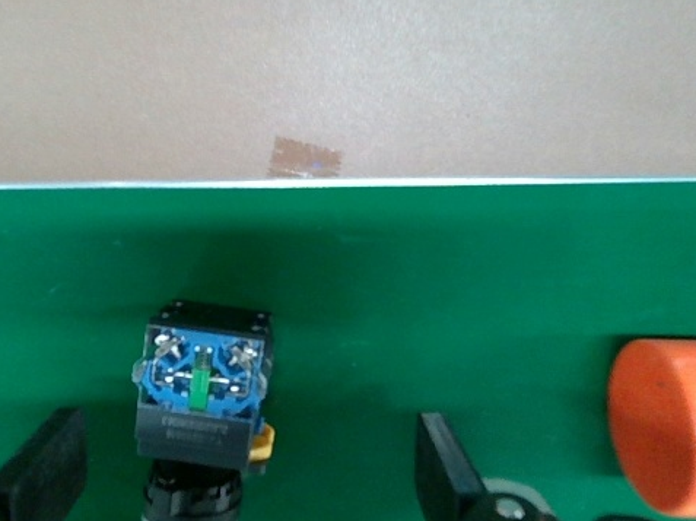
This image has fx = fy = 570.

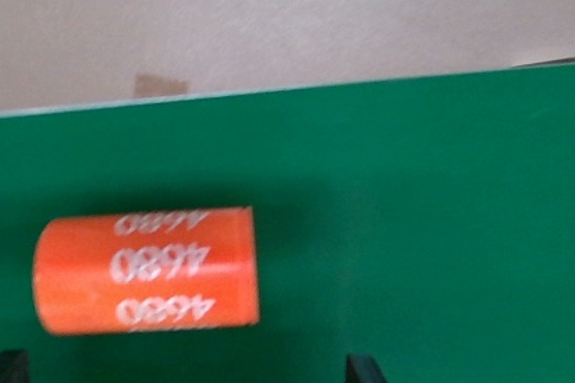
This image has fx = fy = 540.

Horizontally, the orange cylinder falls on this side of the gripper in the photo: left
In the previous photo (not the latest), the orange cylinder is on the right.
